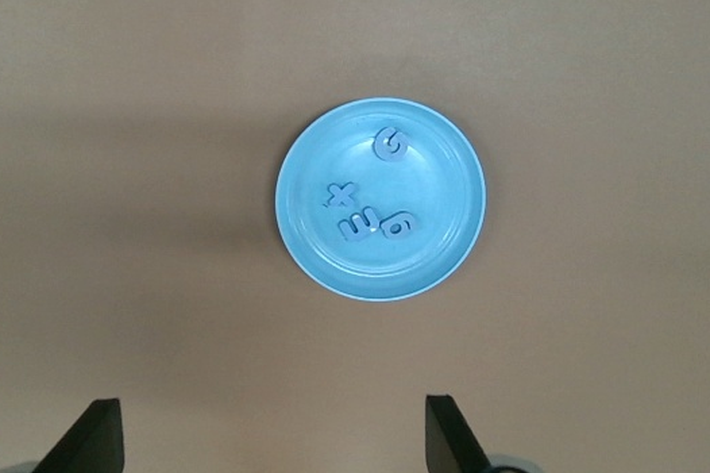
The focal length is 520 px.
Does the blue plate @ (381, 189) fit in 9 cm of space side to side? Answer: No
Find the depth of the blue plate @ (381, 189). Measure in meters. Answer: Roughly 0.512 m.
